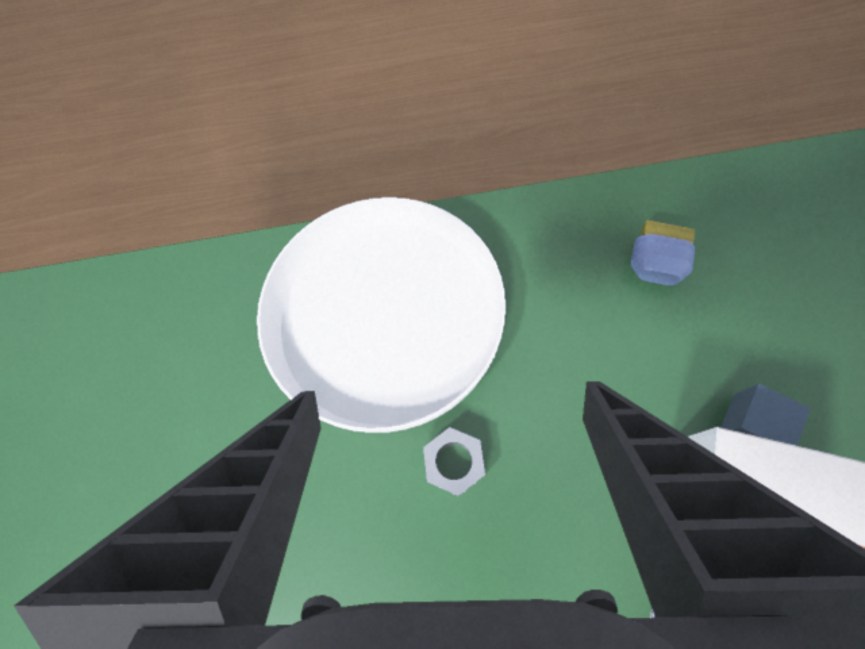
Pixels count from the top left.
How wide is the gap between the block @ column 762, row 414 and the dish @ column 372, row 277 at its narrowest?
approx. 11 cm
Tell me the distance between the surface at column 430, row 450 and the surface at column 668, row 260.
approx. 15 cm
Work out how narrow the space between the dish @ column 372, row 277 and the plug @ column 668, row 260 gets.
approx. 7 cm
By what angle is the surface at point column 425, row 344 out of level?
approx. 0°
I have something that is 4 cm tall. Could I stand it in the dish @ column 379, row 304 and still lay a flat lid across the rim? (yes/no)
no
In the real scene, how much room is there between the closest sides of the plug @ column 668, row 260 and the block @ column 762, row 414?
approx. 6 cm
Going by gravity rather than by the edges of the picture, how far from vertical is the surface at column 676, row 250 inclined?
approx. 89°
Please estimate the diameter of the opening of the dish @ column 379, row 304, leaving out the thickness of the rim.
approx. 12 cm
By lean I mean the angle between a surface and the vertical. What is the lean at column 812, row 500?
approx. 90°
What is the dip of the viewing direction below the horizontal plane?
approx. 70°
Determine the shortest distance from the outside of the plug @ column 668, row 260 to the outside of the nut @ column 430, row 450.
approx. 12 cm
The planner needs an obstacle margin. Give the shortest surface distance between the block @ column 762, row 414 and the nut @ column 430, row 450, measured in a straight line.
approx. 11 cm
